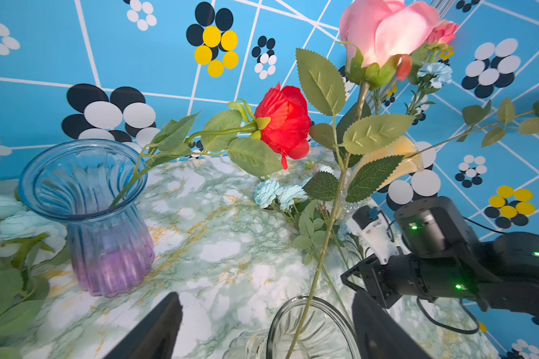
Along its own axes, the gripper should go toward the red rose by 2.2 cm right and 3.5 cm up.
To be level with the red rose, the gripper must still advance 15.6 cm.
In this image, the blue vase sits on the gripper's left.
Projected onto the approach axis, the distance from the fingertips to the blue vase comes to 10.2 cm.
